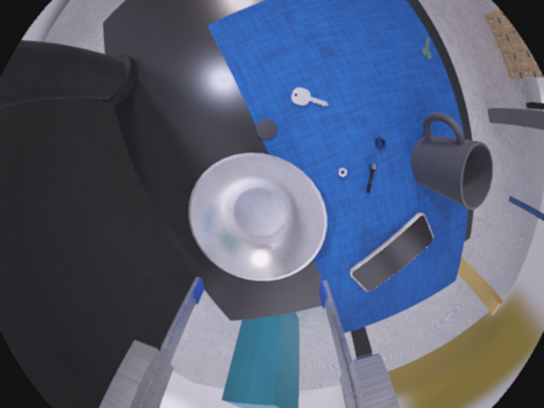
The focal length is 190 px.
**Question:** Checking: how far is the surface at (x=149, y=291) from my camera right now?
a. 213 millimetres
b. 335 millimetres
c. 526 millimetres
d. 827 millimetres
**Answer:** b

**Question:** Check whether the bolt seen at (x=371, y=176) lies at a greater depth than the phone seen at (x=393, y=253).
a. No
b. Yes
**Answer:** a

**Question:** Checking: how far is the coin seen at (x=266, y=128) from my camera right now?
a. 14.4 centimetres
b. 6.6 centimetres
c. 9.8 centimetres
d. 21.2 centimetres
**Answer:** d

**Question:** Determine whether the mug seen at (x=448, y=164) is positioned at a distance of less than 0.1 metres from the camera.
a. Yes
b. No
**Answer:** b

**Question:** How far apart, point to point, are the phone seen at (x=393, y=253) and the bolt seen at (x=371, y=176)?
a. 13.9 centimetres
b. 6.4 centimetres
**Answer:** a

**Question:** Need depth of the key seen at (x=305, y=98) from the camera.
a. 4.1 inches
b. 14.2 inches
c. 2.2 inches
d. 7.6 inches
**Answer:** d

